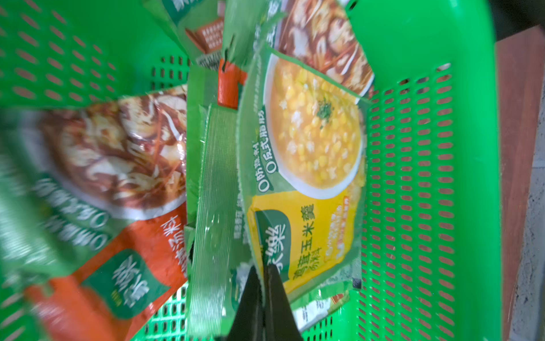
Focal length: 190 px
Q1. Distance from camera: which is greater, point (376, 239) or point (453, 21)?
1) point (453, 21)
2) point (376, 239)
A1. 2)

Q2. Does point (275, 86) or point (265, 312) sit farther from the camera?
1) point (275, 86)
2) point (265, 312)
A2. 1)

Q3. I'd like the distance from the camera to point (106, 301).
1) 174 mm
2) 313 mm
3) 96 mm
4) 565 mm
A3. 3)

